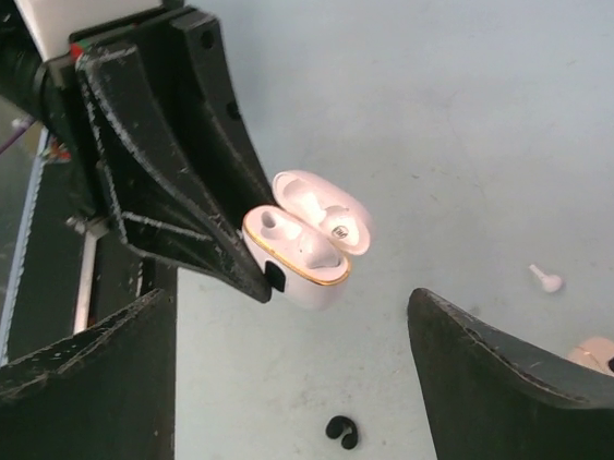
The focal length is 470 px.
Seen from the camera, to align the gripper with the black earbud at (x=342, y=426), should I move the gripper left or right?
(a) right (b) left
(a) right

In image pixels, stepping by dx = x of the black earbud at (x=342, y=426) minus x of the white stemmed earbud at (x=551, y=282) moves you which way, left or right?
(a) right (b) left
(b) left

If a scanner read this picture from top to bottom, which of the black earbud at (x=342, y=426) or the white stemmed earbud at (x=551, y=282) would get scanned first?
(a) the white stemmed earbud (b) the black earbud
(a) the white stemmed earbud

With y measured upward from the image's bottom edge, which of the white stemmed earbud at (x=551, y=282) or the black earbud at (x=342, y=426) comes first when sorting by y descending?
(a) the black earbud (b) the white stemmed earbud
(b) the white stemmed earbud

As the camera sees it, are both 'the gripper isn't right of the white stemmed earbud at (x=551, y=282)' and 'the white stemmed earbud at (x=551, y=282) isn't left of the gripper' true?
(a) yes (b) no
(a) yes

